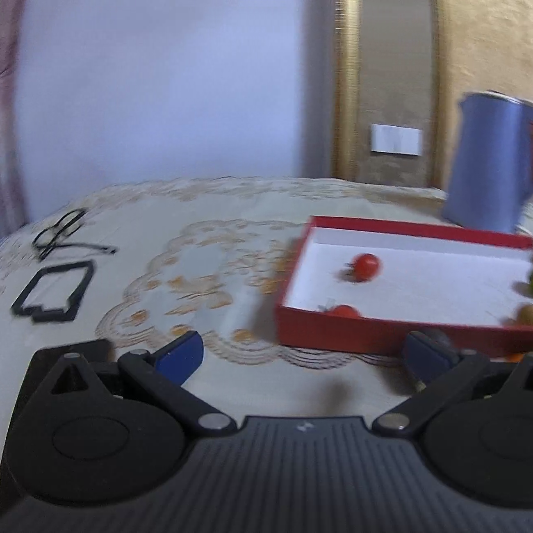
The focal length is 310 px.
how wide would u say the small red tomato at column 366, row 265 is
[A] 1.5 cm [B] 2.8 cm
[B]
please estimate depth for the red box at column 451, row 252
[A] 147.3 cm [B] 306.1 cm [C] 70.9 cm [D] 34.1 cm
[D]
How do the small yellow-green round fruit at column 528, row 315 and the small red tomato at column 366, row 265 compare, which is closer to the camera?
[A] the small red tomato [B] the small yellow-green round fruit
[B]
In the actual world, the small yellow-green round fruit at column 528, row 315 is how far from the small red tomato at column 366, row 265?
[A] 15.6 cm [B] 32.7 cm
[A]
